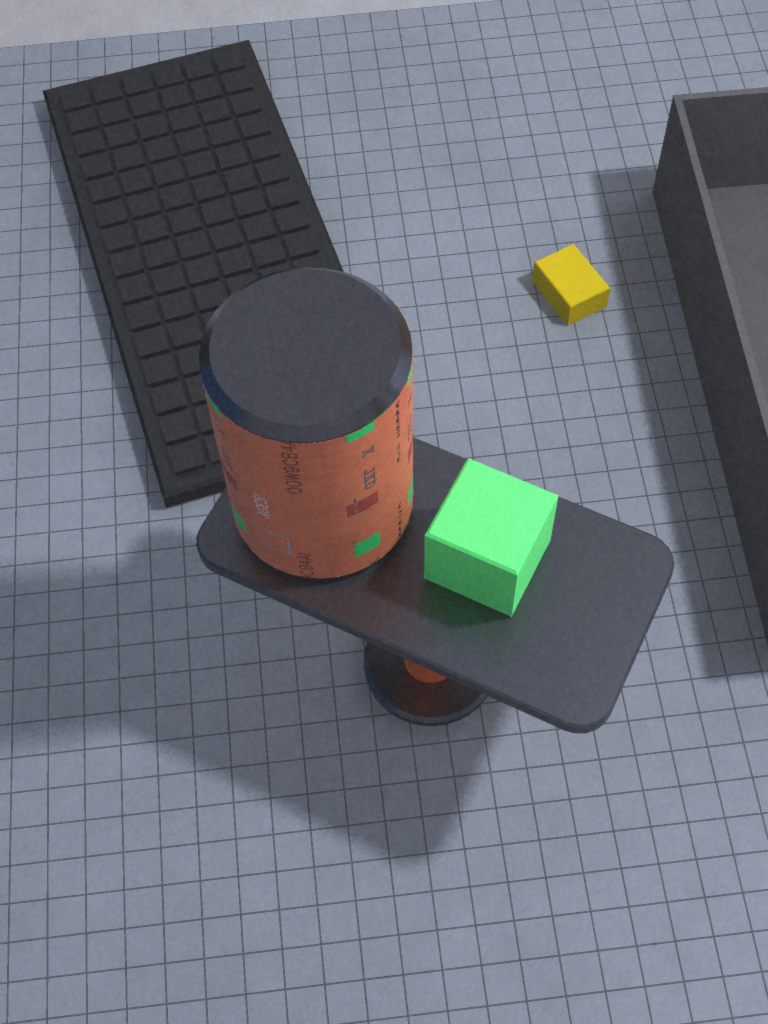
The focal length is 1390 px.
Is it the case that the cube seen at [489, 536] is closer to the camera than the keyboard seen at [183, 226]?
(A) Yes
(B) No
A
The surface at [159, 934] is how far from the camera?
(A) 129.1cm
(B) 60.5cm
B
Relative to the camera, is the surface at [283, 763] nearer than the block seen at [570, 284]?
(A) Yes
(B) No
A
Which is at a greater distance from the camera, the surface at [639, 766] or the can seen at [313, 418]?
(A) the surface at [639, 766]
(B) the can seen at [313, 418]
A
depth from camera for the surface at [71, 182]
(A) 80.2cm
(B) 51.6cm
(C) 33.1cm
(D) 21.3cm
A
